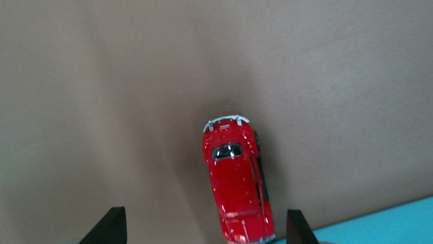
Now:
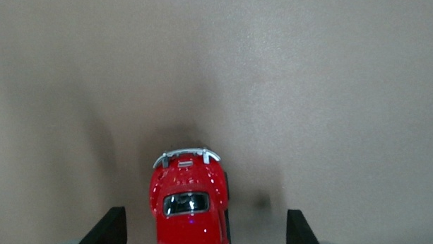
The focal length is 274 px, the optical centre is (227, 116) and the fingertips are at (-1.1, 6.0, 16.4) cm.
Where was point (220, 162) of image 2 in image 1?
[250, 123]
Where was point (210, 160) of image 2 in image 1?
[242, 123]
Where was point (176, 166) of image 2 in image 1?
[218, 129]
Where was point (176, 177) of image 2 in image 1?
[219, 136]
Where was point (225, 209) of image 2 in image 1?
[257, 156]
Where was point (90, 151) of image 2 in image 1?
[160, 125]
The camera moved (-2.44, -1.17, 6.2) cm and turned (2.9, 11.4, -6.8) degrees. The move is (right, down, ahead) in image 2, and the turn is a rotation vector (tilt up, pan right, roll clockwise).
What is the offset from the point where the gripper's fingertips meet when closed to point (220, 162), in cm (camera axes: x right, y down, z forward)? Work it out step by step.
Same point in image 1: (250, 123)
Lens distortion: small
Without the rotation = (250, 123) rotated by (-2.9, -11.4, 6.8) degrees = (194, 136)
Shift in x = 194 - 220 = -26 px
Pixels from centre = 194 - 227 = -33 px
Depth = (focal length * move right - pixels from centre * move ahead) / shift = (274 * (-2.44) - (-33) * 6.2) / (-26) = (-668.56 - (-204.6)) / (-26) = -463.96 / (-26) = 17.8 cm
Right of the camera = (x - centre x) * depth / focal length = (220 - 227) * 17.8 / 274 = -0.5 cm
Down from the camera = (y - centre y) * depth / focal length = (162 - 116) * 17.8 / 274 = 3.0 cm
Offset = (right, down, depth) - fingertips = (-0.5, 3.0, 17.8) - (-1.1, 6.0, 16.4) = (0.6, -3.0, 1.4) cm
Between the fingers? no
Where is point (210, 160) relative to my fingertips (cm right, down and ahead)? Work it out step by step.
Same point in image 1: (242, 123)
Lens distortion: small
Without the rotation = (242, 123) rotated by (-2.9, -11.4, 6.8) degrees = (185, 136)
Shift in x = 185 - 210 = -25 px
Pixels from centre = 185 - 227 = -42 px
Depth = (focal length * move right - pixels from centre * move ahead) / shift = (274 * (-2.44) - (-42) * 6.2) / (-25) = (-668.56 - (-260.4)) / (-25) = -408.16 / (-25) = 16.3 cm
Right of the camera = (x - centre x) * depth / focal length = (210 - 227) * 16.3 / 274 = -1.0 cm
Down from the camera = (y - centre y) * depth / focal length = (160 - 116) * 16.3 / 274 = 2.6 cm
Offset = (right, down, depth) - fingertips = (-1.0, 2.6, 16.3) - (-1.1, 6.0, 16.4) = (0.1, -3.4, -0.1) cm
Between the fingers? no
